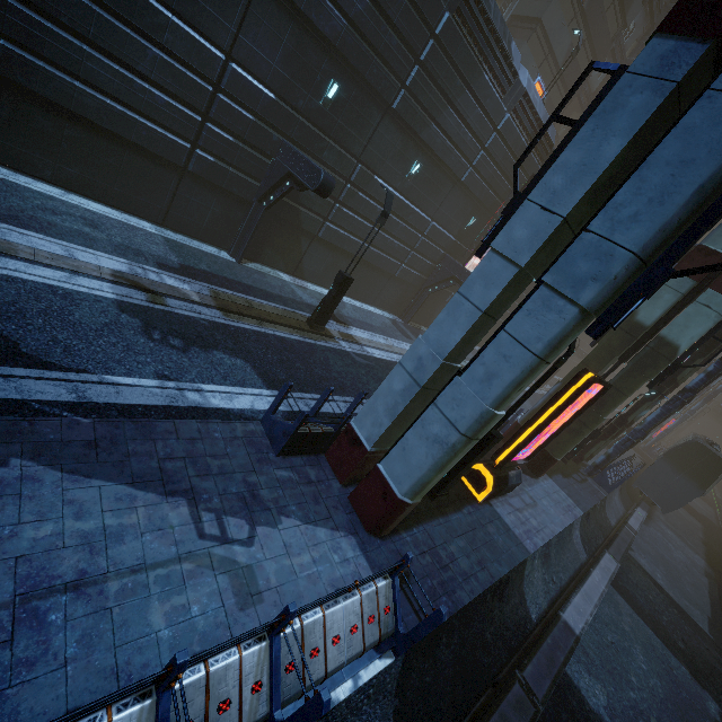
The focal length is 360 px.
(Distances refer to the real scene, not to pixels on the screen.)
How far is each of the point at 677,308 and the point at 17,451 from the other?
1784 centimetres

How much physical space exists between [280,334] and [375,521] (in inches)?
280

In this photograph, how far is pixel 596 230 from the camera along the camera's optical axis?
17.1 ft

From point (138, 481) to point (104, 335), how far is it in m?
3.62

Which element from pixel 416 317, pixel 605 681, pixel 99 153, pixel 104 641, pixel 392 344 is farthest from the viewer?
pixel 416 317

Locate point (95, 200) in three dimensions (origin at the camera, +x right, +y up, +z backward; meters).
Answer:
(-8.88, 5.38, -12.07)

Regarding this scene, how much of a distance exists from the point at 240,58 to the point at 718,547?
150 feet

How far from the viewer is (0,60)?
9.03 metres

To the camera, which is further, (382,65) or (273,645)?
(382,65)

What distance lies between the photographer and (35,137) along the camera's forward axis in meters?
10.4

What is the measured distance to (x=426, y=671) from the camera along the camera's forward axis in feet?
21.2

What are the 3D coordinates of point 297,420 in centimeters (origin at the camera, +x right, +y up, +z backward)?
(-128, -119, -727)

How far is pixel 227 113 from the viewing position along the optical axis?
39.6 feet

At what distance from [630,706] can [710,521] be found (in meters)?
40.9

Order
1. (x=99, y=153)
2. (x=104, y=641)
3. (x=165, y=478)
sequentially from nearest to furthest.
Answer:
(x=104, y=641), (x=165, y=478), (x=99, y=153)

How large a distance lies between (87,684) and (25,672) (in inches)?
22.0

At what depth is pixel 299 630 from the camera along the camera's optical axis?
14.7 feet

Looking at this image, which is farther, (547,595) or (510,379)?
(547,595)

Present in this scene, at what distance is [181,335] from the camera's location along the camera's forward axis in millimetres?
8961

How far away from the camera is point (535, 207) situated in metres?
5.86

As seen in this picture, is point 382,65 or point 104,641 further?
point 382,65

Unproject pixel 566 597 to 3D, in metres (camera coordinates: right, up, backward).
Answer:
(6.43, -7.38, -11.27)

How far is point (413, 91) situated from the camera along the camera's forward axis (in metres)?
14.8
